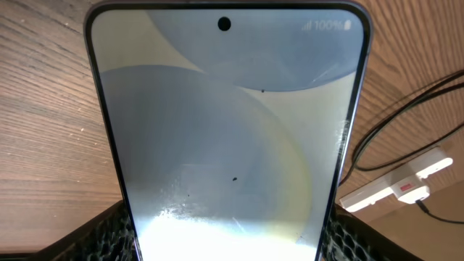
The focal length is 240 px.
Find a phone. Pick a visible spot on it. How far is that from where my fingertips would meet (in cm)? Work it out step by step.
Where the fingertips would meet: at (230, 214), depth ≈ 9.5 cm
Phone: at (225, 124), depth ≈ 7.1 cm
Ahead = object depth − fingertip depth = 7.1 − 9.5 = -2.4 cm
Right of the fingertips ≈ -0.1 cm
Down from the fingertips ≈ -3.6 cm
Straight-line distance = √(ahead² + right² + down²) = √((-2.4)² + (-0.1)² + (-3.6)²) = 4.3 cm
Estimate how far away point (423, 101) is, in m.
0.273
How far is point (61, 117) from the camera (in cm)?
17.4
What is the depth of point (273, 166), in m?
0.076
